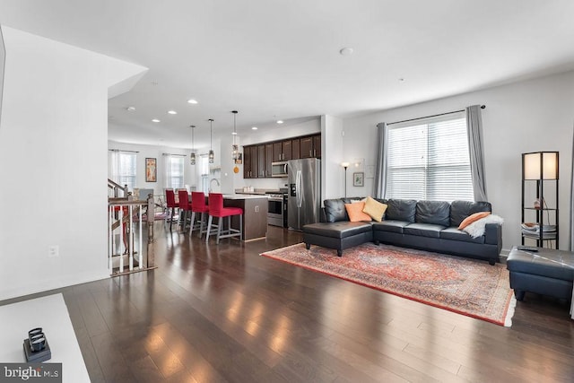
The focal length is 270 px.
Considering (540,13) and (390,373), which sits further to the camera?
(540,13)

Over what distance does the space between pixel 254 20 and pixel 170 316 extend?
2842mm

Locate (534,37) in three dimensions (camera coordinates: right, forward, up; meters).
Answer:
(2.65, 2.85, 1.65)

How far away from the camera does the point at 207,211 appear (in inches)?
215

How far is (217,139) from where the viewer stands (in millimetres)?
9539

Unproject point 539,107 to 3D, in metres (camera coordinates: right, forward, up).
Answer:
(3.80, 4.02, 1.27)

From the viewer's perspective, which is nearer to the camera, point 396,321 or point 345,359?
point 345,359

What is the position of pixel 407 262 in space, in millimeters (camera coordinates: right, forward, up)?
(1783, 3953, -1047)

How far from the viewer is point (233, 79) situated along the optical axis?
4020 millimetres

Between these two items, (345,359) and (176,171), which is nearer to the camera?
(345,359)

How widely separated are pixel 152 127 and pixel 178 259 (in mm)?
4811

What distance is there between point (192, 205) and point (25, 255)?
316 centimetres

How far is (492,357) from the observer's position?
1800 millimetres

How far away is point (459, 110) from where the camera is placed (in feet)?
15.6

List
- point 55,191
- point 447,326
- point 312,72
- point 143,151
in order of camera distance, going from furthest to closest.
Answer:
point 143,151
point 312,72
point 55,191
point 447,326

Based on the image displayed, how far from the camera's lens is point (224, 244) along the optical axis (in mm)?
5129

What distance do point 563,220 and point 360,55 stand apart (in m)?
3.76

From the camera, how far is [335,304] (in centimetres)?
260

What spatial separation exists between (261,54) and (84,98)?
7.04 feet

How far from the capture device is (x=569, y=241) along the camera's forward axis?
11.8 feet

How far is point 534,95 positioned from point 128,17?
5475mm

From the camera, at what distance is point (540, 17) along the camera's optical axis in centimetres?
251

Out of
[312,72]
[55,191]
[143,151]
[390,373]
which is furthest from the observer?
[143,151]
